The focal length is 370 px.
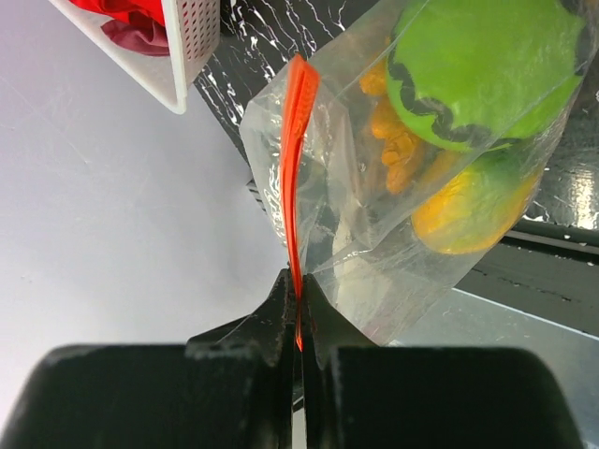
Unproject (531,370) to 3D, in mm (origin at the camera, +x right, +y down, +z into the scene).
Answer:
(20, 13, 33)

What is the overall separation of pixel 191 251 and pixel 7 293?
30.4cm

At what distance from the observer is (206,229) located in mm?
769

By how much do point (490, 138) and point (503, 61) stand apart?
0.121 feet

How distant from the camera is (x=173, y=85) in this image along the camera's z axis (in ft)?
1.53

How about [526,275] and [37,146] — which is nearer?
[526,275]

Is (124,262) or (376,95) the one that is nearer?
(376,95)

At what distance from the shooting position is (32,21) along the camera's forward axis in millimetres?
519

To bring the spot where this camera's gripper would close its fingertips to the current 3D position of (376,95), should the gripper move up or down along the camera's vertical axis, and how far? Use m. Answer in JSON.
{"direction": "up", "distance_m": 0.085}

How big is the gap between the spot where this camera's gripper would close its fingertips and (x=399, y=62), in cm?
11.7

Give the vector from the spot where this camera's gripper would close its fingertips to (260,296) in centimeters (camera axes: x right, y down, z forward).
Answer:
(-10.3, 14.7, 75.3)

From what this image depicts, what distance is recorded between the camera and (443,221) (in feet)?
0.74

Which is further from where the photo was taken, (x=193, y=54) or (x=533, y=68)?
(x=193, y=54)

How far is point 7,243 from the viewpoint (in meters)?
0.56

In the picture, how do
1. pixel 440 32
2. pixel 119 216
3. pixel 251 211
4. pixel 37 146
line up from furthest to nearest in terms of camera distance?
pixel 251 211, pixel 119 216, pixel 37 146, pixel 440 32

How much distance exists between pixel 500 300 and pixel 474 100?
37.6cm

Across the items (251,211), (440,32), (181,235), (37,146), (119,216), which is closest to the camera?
(440,32)

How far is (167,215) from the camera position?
0.71 m

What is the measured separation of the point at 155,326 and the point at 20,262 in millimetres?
269

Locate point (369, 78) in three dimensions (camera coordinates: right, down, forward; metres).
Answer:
(0.033, -0.074, 0.180)

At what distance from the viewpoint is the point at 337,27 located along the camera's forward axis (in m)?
0.34

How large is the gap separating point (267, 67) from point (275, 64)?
2.0cm

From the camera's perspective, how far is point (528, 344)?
0.51 m

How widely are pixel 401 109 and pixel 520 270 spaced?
1.025 ft

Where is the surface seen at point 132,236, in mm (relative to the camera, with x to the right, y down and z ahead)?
(-316, 14, 676)

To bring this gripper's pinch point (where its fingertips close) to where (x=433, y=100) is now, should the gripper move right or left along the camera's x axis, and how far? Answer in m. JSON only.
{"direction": "right", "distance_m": 0.066}

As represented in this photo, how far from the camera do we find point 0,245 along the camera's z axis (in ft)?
1.82
